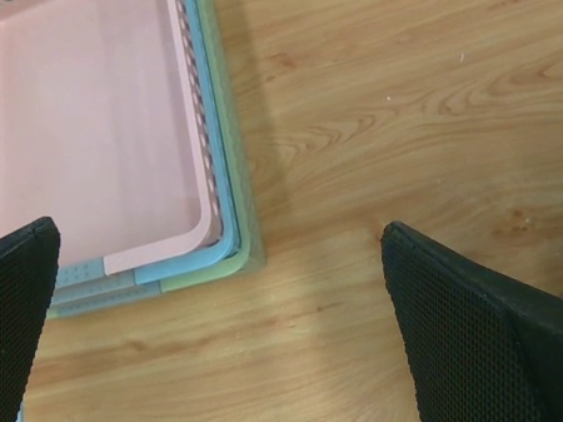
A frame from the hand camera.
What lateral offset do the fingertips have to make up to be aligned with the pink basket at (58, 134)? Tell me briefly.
From here, 13.6 cm left.
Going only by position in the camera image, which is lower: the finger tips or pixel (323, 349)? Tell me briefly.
In the camera image, pixel (323, 349) appears lower than the finger tips.
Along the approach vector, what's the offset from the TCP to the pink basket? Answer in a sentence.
The pink basket is 21.5 cm ahead.
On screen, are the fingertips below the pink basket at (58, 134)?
Yes.
